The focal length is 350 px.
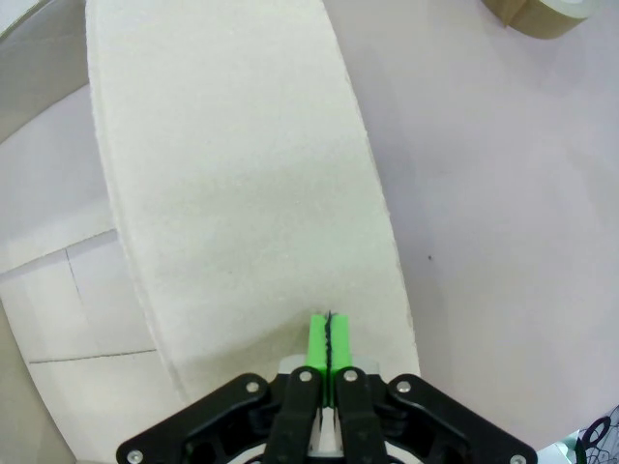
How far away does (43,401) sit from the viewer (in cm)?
25.4

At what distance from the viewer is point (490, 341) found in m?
0.234

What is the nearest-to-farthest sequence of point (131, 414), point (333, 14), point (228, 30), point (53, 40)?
point (228, 30) → point (53, 40) → point (333, 14) → point (131, 414)

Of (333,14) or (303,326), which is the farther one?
(333,14)

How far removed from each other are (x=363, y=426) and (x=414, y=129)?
19.6 centimetres

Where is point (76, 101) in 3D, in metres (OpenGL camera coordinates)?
(-0.188, 0.114, -0.217)

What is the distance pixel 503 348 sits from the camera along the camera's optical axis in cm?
23.5

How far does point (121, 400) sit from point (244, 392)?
232 millimetres

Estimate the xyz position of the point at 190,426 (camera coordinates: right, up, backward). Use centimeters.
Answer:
(-3.2, -4.9, -7.9)

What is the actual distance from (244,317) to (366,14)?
0.217 meters

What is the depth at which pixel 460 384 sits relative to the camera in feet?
0.784

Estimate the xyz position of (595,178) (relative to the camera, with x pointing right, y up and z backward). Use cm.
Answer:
(24.1, 5.3, -21.5)

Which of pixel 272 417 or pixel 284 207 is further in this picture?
pixel 284 207

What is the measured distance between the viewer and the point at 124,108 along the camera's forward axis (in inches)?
4.85

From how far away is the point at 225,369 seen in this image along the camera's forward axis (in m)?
0.139

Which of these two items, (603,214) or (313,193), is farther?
(603,214)

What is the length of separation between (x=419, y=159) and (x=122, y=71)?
0.608ft

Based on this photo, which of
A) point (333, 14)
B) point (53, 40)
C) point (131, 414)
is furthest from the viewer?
point (131, 414)

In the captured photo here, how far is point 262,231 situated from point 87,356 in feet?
0.752

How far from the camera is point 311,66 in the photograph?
12.9 centimetres

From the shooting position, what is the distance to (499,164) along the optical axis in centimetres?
21.9

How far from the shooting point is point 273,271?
137 mm
